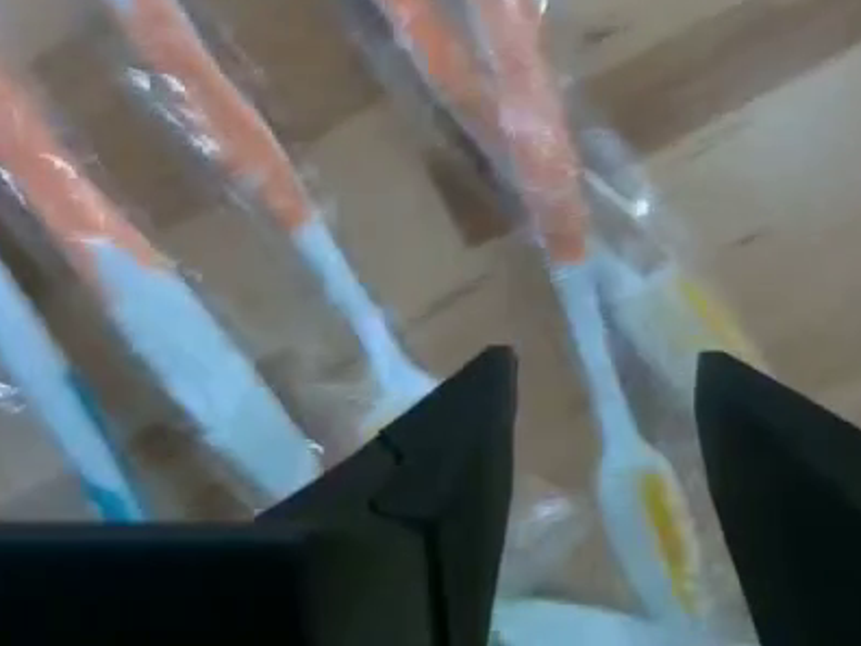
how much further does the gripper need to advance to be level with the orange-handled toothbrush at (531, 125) Approx. 3.7 centimeters.
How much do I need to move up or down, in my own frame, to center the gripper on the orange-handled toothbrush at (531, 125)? Move 3.4 centimeters up.
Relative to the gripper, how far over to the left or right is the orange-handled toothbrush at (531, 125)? About 1.1 centimeters left.
